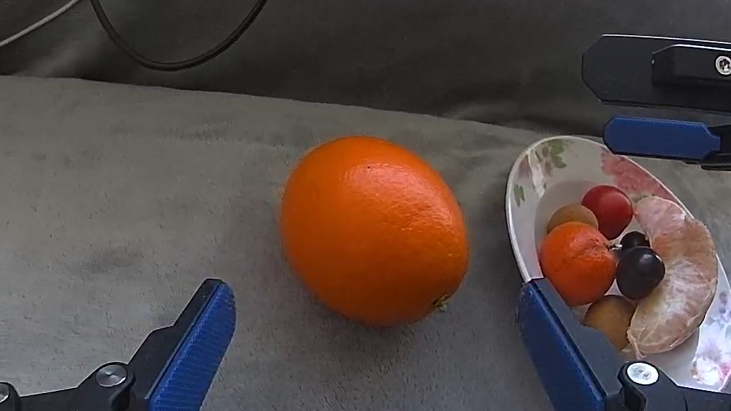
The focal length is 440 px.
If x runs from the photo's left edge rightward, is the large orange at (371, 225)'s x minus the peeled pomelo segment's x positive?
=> no
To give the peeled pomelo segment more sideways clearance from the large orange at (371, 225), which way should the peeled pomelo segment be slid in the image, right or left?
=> right
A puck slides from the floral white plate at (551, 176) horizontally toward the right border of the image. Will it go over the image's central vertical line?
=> no
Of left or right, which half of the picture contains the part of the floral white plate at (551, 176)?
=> right
